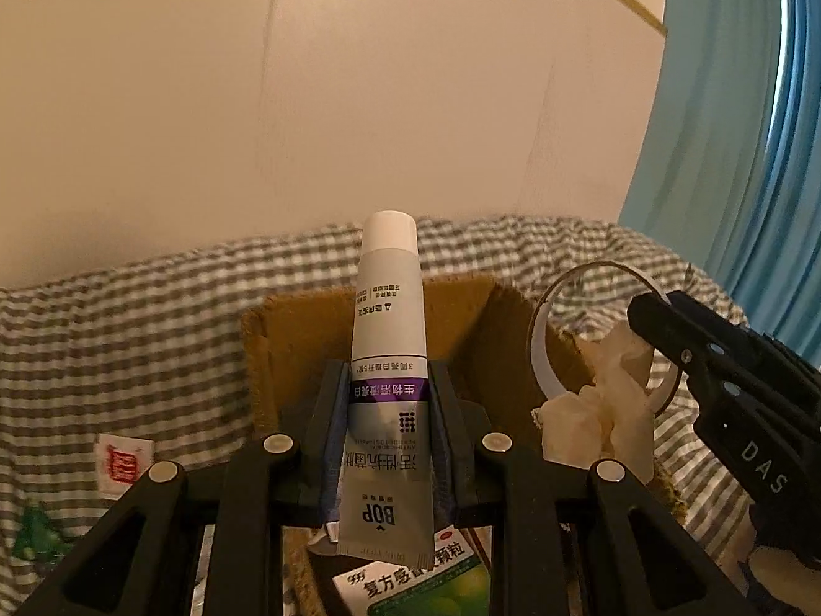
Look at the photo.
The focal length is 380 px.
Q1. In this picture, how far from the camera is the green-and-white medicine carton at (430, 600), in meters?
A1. Its depth is about 0.164 meters.

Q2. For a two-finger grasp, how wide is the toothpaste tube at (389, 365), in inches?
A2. Approximately 0.9 inches.

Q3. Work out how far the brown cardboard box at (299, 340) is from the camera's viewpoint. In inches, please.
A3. It's 11.7 inches away.

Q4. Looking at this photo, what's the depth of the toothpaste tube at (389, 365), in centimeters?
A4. The depth is 10.8 centimeters.

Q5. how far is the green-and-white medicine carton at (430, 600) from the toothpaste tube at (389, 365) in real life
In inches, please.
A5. That's roughly 7.1 inches.

